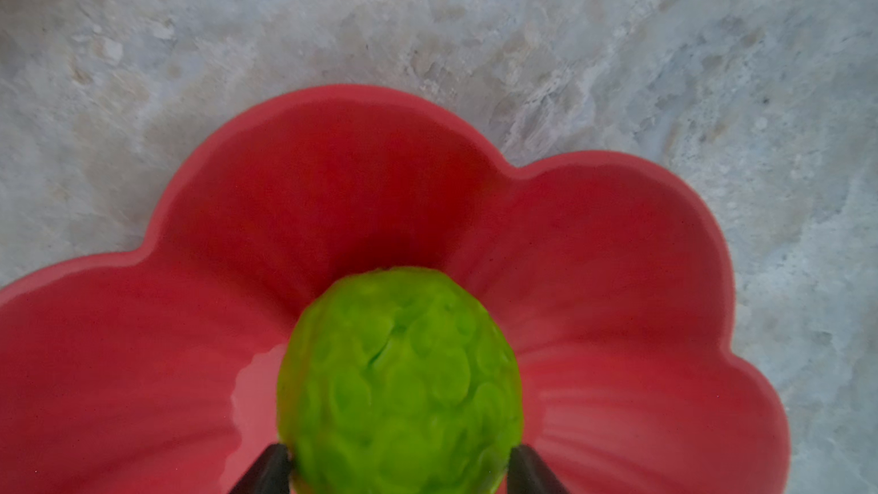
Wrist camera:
The three-part move needed to put the fingertips on the bumpy green citrus located at <400, 409> is 2 mm left, 16 mm up and 2 mm forward.
Distance from the fingertips to the red plate located at <57, 380>: 93 mm.
